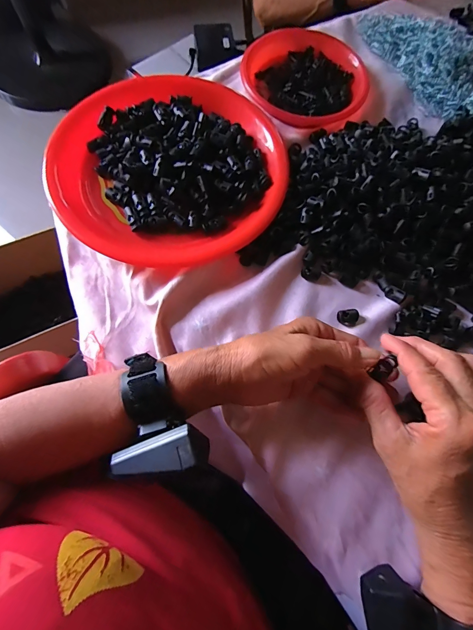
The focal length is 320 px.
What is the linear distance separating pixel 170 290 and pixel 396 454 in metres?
0.235

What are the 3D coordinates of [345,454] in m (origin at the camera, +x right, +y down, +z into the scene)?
(0.097, 0.124, 0.285)

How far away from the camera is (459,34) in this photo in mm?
431

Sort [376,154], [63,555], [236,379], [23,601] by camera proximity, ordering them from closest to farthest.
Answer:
[23,601], [63,555], [236,379], [376,154]

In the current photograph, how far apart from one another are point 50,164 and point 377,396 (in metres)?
0.393

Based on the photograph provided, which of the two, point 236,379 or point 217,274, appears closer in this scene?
point 236,379

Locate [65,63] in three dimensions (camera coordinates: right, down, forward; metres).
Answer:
(-0.580, -0.852, 1.088)

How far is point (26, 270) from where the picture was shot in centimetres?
78.2

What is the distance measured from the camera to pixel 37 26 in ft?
3.187

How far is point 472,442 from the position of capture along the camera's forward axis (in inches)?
7.85

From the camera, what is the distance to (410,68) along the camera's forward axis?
0.445 meters

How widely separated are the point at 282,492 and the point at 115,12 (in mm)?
1731

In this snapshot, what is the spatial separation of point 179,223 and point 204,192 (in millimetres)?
43

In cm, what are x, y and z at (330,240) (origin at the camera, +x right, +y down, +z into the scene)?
(10.0, -7.9, 34.1)

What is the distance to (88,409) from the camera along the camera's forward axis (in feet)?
0.801

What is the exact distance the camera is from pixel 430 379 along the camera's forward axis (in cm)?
22.6

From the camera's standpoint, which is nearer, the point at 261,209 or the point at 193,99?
the point at 261,209

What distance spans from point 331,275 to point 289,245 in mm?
55

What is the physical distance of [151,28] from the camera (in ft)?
4.477

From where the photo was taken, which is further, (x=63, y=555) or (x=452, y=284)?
(x=452, y=284)

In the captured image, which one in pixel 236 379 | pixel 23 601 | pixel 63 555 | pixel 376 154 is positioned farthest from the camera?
pixel 376 154

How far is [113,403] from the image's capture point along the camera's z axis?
0.808ft

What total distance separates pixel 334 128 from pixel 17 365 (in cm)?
45.5
